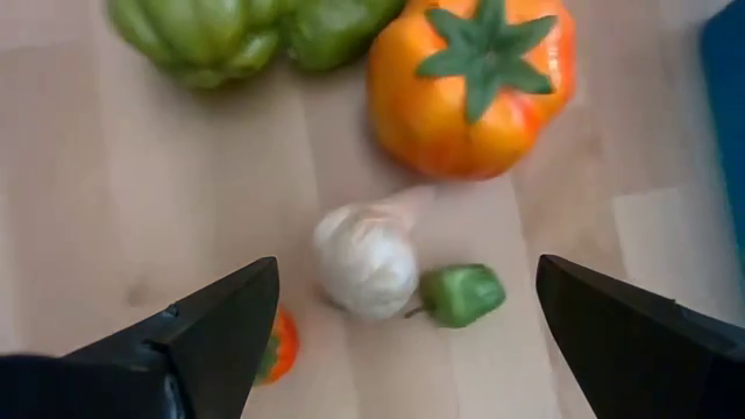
From the camera's view, to reach the green pepper, which way must the white garlic travel horizontally?
a. left
b. right
Answer: a. left
Given that the orange tomato at x=472, y=86 won't move, must the small red berry go left or right to reach it?
a. left
b. right
Answer: b. right
Considering only width, is the white garlic too wide to pass between fingers opened to 3 in?
a. No
b. Yes
Answer: a. No
Image-space vertical direction needed to move the green pepper onto the small red berry: up or down?
a. up
b. down
Answer: b. down
with the small red berry as reference, is the orange tomato at x=472, y=86 up or down in the image
a. up
b. down
Answer: a. up
is the white garlic down or up from the green pepper in the photo? choose one
a. down
b. up
Answer: a. down
